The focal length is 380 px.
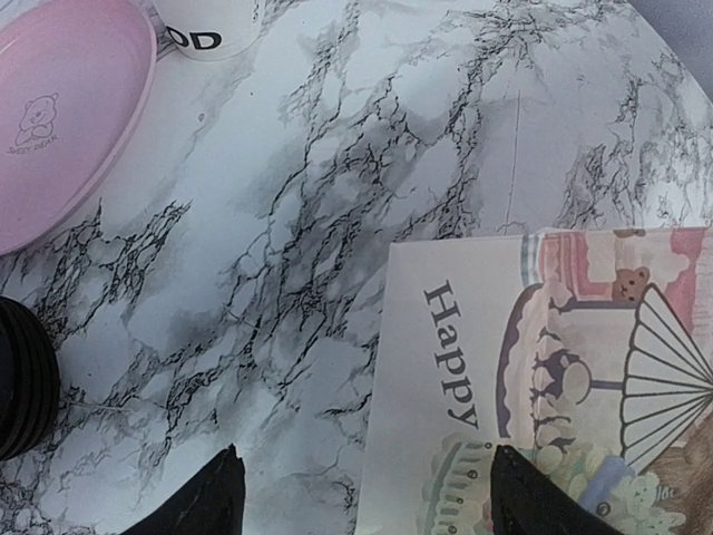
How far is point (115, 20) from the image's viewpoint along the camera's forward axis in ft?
0.578

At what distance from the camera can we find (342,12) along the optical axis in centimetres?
22.6

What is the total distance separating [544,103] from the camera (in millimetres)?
246

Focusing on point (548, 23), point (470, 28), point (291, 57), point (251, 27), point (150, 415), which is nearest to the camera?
point (150, 415)

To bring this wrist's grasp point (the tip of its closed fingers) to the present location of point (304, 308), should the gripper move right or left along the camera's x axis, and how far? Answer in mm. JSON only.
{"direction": "left", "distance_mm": 31}

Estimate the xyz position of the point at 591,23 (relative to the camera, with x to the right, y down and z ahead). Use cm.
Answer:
(23.9, -26.3, 28.4)

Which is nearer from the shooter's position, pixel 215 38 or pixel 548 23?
pixel 215 38

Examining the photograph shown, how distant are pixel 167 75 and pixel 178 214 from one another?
0.099 meters

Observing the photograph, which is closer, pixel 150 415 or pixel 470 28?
pixel 150 415

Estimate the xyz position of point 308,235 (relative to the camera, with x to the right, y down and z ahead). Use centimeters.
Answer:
(-3.0, -2.1, 19.8)

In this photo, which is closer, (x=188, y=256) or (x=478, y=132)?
(x=188, y=256)

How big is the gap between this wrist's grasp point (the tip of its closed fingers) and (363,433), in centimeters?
10.1

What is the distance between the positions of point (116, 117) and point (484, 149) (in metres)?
0.233

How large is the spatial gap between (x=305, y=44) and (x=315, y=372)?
0.206 metres

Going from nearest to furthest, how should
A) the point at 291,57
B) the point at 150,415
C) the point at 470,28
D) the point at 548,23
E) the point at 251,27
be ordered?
1. the point at 150,415
2. the point at 251,27
3. the point at 291,57
4. the point at 470,28
5. the point at 548,23

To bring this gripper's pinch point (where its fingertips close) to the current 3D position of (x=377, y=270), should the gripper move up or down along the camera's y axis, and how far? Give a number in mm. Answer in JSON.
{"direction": "up", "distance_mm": 56}

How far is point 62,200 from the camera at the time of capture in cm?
16.9

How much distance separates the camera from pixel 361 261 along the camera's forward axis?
7.94 inches

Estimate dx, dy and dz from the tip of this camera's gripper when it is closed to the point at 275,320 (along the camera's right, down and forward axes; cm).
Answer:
(-4.6, -3.0, 9.6)

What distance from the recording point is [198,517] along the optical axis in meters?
0.065

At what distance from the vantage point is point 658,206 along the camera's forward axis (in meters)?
0.258

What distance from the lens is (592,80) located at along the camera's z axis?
0.265 metres

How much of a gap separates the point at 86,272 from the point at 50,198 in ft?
0.176

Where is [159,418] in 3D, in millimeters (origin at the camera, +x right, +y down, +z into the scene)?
(-108, 76, 170)

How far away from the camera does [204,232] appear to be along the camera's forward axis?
18.8 cm

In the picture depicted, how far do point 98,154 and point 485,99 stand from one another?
253mm

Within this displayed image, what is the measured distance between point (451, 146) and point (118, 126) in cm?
20.6
